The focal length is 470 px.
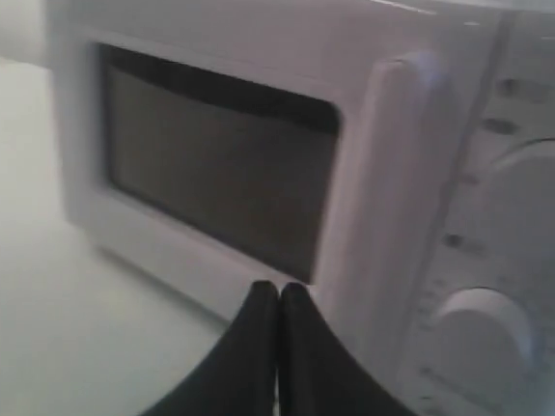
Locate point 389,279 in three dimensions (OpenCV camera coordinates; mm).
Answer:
(57, 36, 244)

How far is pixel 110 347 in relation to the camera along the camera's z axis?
35.0 cm

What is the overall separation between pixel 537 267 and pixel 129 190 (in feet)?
1.01

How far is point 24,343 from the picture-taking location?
35.1 cm

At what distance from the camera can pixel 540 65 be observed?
169 millimetres

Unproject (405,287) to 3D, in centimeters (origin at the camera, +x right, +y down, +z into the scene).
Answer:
(6.4, 4.0, 24.1)

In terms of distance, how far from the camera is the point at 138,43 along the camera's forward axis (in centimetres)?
31.5

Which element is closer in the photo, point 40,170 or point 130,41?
point 130,41

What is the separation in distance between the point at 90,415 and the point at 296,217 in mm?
177

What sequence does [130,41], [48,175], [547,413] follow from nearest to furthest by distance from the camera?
[547,413], [130,41], [48,175]

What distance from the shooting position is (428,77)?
0.637 feet

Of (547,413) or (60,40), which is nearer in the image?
(547,413)

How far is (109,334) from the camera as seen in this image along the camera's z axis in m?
0.36

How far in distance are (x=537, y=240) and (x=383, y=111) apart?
79mm

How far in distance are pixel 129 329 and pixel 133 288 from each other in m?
0.05

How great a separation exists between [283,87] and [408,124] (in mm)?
78

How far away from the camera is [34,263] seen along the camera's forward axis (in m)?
0.43

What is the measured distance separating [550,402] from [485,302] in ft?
0.18

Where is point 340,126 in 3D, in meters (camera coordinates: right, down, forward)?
(0.032, -0.041, 0.240)

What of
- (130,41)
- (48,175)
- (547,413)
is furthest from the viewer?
(48,175)

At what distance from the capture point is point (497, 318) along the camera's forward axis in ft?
0.69

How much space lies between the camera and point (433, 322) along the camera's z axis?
235 mm

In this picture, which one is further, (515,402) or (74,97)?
(74,97)
